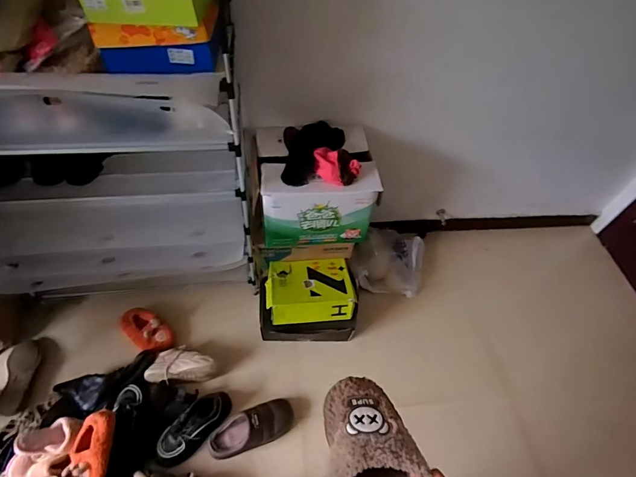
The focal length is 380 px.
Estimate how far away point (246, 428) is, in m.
1.23
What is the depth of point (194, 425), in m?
1.21
